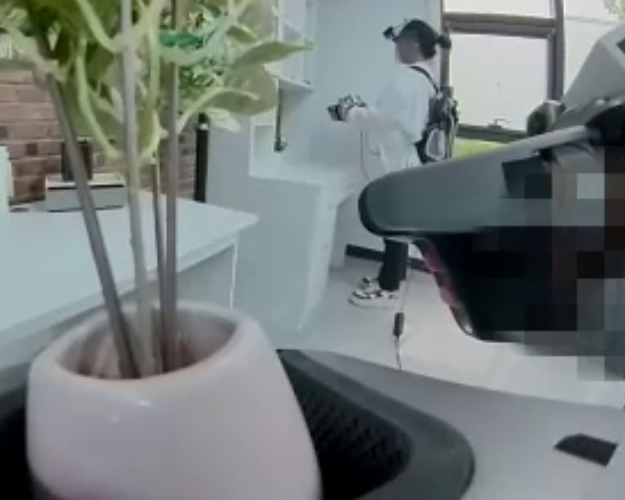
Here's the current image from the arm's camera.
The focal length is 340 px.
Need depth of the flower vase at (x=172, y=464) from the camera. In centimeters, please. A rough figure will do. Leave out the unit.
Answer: 6
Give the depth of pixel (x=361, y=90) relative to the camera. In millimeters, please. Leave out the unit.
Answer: 2607
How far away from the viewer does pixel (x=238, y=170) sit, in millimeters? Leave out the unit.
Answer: 1658
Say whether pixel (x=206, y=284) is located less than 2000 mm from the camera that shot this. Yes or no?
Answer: Yes
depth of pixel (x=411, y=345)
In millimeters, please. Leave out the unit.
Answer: 1942
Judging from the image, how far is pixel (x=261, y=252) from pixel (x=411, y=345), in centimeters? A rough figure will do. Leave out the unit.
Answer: 95
